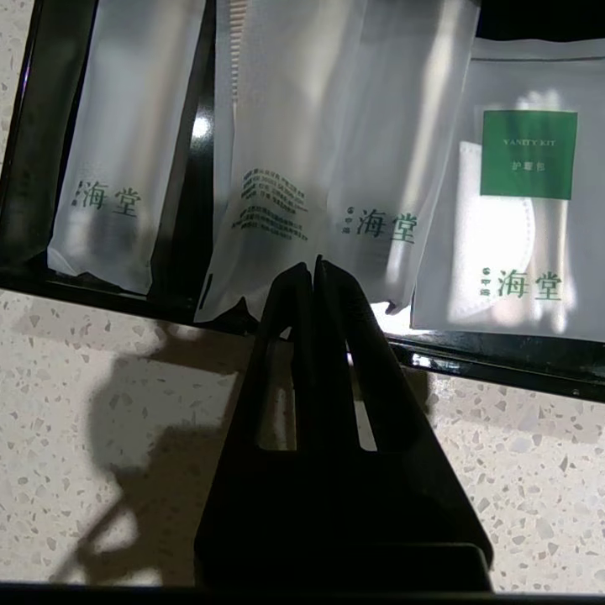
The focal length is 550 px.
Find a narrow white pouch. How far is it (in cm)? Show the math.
Pixel: (145, 30)
Edge pixels: (74, 128), (175, 147)
Size in pixels = √((175 - 74)² + (147 - 128)²) = 103 px
True size ≈ 3.5 cm
Distance = focal length · true size / size in pixels = 550 · 3.5 / 103 = 18.7 cm
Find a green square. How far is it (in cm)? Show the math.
Pixel: (530, 137)
Edge pixels: (482, 151), (574, 156)
Size in pixels = √((574 - 482)² + (156 - 151)²) = 92 px
True size ≈ 2.8 cm
Distance = focal length · true size / size in pixels = 550 · 2.8 / 92 = 16.7 cm
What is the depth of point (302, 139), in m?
0.162
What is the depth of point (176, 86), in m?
0.181
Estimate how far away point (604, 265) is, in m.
0.171
